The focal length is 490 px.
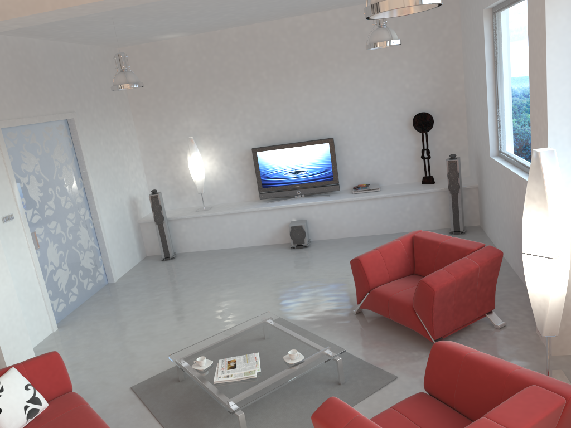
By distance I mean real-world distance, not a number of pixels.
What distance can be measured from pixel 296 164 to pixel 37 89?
3.88 meters

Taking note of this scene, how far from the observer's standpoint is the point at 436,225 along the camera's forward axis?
7648 millimetres

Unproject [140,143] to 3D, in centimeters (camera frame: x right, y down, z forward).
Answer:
(-255, -124, 870)

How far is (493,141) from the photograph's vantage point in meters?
6.35

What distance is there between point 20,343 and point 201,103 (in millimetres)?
4696

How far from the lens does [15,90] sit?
5814 mm

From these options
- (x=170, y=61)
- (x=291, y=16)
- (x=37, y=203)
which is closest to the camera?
(x=37, y=203)

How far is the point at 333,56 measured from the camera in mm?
7806

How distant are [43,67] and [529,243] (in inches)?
236

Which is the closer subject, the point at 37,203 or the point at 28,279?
the point at 28,279

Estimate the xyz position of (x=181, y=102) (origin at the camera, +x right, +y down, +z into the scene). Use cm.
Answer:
(-176, -189, 839)

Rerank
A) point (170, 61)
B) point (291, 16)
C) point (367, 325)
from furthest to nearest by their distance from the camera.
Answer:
1. point (170, 61)
2. point (291, 16)
3. point (367, 325)

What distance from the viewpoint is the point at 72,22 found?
5.55m

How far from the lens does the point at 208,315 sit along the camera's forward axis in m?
5.83

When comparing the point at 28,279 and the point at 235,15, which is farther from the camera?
the point at 235,15

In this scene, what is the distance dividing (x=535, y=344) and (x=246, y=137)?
554 centimetres

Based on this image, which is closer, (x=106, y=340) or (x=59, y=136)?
(x=106, y=340)

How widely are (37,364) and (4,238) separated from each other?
7.04 feet

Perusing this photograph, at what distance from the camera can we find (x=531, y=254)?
11.4 feet

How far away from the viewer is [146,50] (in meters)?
8.25

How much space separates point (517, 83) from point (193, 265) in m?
5.11

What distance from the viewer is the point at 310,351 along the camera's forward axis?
4.12 m

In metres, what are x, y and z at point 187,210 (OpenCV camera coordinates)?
(-1.70, -0.05, 8.58)
